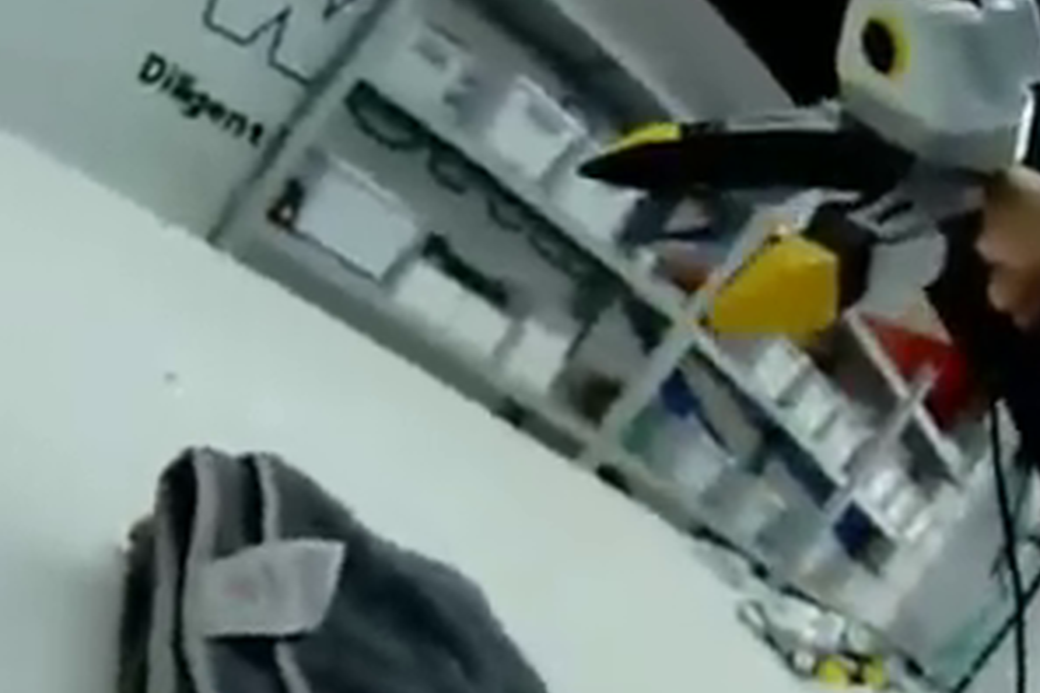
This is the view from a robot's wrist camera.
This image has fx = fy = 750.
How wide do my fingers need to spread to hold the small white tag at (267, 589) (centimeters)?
about 3 centimeters
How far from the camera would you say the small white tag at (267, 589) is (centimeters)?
about 22 centimeters
